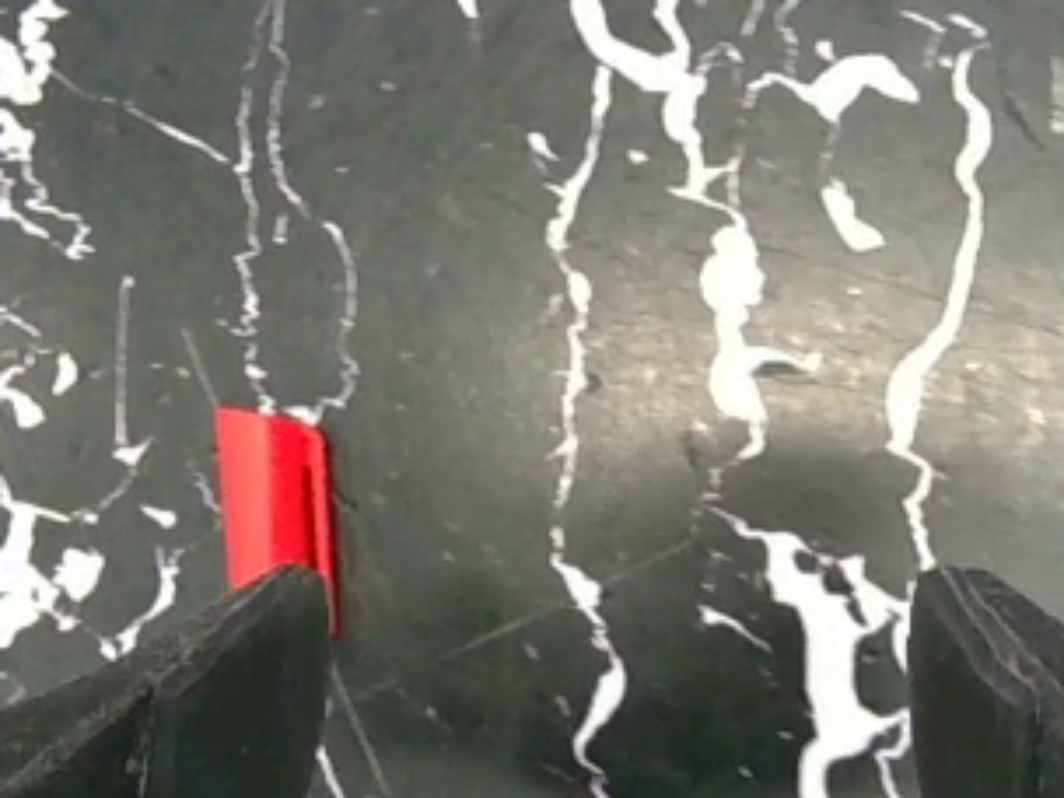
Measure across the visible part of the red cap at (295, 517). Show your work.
Real span ≈ 1.5 cm
Endpoints: (226, 523), (335, 515)
Apparent span = √((335 - 226)² + (523 - 515)²) = 109 px
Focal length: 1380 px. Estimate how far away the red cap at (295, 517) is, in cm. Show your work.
Distance = focal length × real span / apparent span = 1380 × 1.5 / 109 = 19.0 cm
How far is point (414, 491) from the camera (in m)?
0.208
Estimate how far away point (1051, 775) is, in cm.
9.5
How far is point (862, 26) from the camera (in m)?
0.207
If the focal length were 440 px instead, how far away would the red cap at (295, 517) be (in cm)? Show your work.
Distance = focal length × real span / apparent span = 440 × 1.5 / 109 = 6.1 cm
